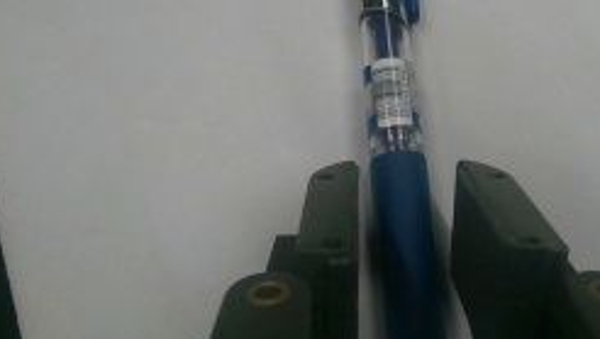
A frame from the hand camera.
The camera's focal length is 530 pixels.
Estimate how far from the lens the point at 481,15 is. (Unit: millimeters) Roughly 126 mm.
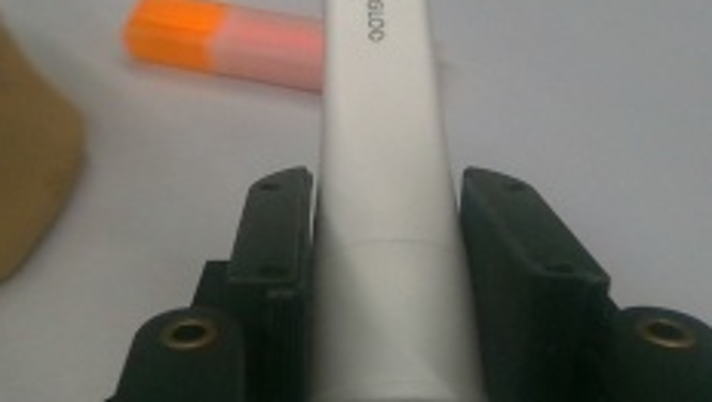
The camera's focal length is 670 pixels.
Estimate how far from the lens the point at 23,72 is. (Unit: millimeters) Roughly 179 mm.
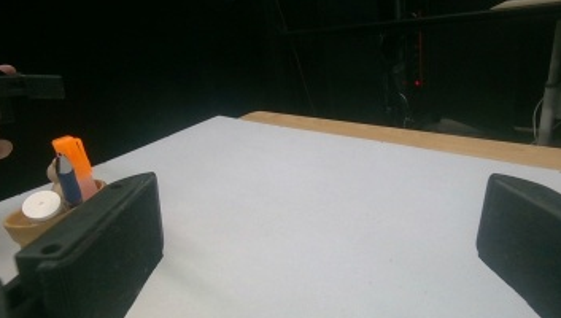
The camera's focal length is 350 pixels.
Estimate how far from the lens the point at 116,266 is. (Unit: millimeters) Roughly 70 mm.
